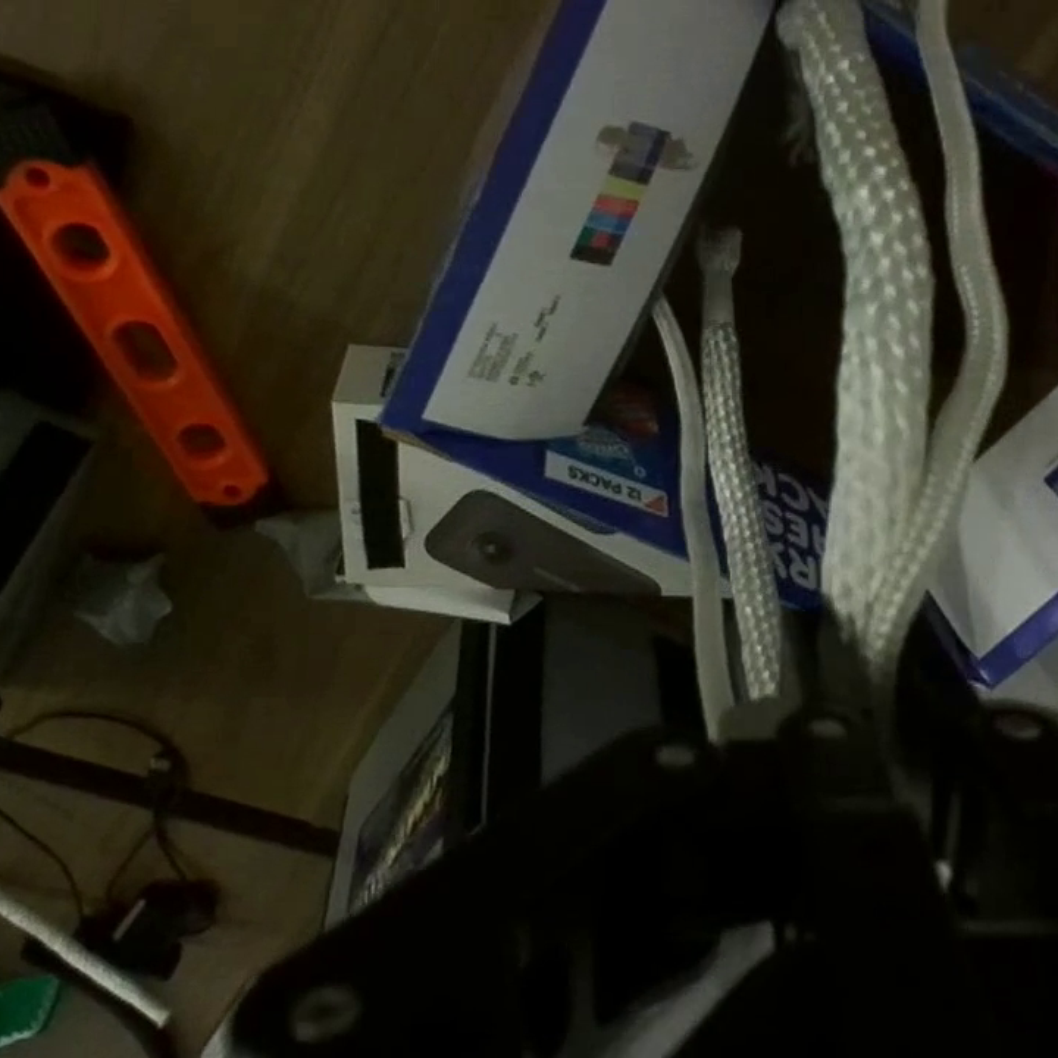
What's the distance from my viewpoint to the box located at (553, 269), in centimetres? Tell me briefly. Roughly 30.7 cm.
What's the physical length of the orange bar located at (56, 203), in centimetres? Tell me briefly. Roughly 19.0 cm.
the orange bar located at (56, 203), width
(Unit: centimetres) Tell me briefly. Something like 4.5 cm.
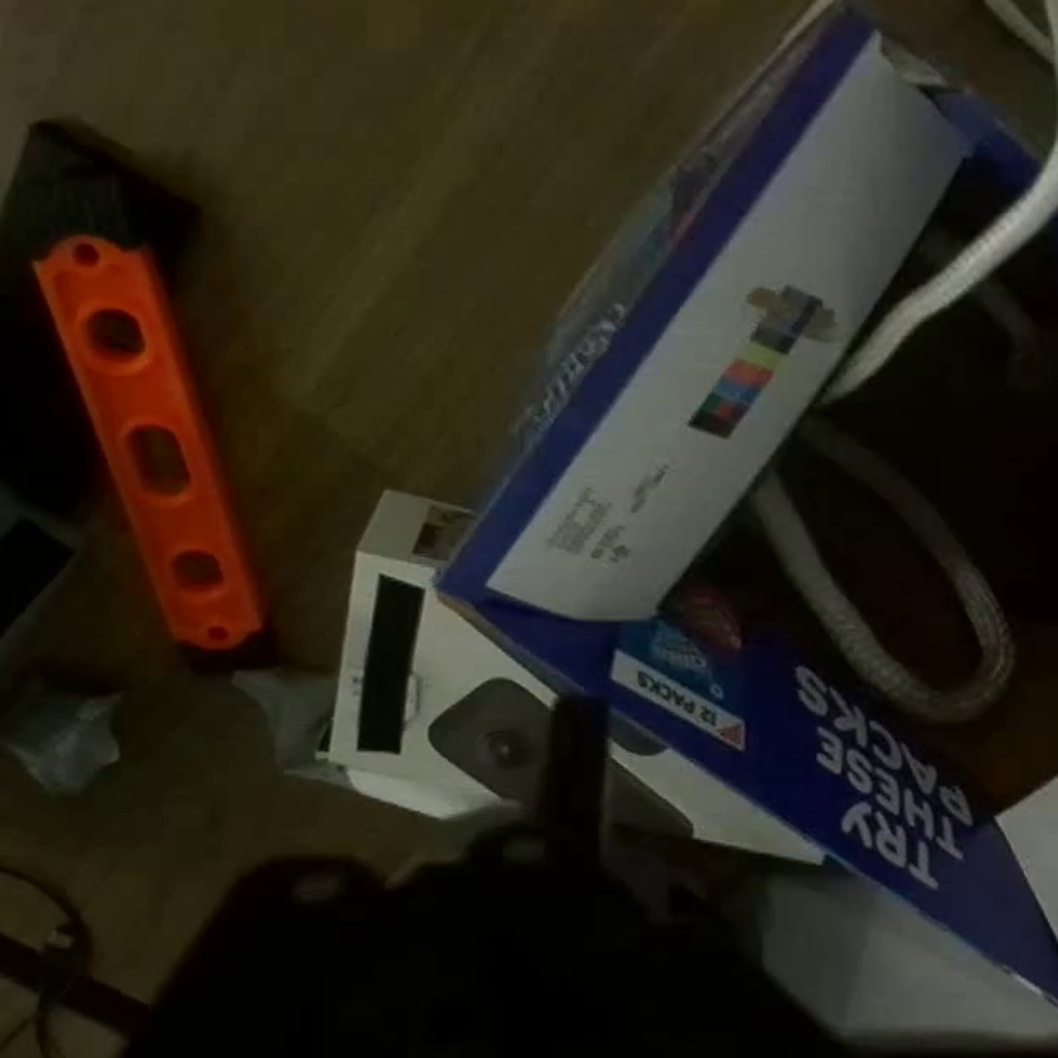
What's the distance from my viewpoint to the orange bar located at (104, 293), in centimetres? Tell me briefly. Roughly 48.4 cm.
